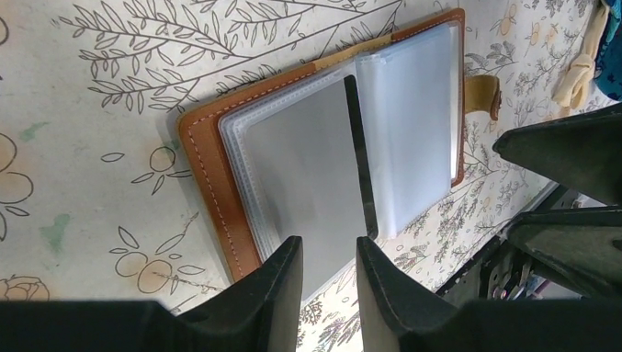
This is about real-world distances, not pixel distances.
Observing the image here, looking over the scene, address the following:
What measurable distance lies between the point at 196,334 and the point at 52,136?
0.091 metres

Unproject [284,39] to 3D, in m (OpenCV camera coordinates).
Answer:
(-0.009, -0.049, 0.145)

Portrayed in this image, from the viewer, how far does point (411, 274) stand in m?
0.256

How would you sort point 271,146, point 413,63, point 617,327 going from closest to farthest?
point 617,327 → point 271,146 → point 413,63

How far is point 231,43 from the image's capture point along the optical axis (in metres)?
0.133

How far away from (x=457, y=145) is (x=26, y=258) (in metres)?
0.203

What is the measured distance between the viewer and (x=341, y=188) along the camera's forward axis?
6.71 inches

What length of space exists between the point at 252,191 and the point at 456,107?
130 millimetres

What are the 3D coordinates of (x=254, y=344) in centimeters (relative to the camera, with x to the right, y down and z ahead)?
(-0.9, 2.6, 6.1)

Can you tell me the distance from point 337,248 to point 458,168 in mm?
104

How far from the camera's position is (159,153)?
0.129 meters

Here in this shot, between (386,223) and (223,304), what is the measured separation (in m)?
0.133

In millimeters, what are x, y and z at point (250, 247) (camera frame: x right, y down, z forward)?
(-23, 27, 151)

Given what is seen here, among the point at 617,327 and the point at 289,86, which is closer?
the point at 617,327

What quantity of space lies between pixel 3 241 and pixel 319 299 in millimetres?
134

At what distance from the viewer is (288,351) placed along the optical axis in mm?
104

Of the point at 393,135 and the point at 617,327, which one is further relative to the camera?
the point at 393,135

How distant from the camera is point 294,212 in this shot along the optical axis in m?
0.157

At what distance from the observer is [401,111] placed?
0.179 m

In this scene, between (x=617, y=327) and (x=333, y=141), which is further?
(x=333, y=141)

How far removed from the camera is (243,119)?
0.130m

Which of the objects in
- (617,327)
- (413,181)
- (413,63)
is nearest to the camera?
(617,327)

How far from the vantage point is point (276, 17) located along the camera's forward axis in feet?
0.462
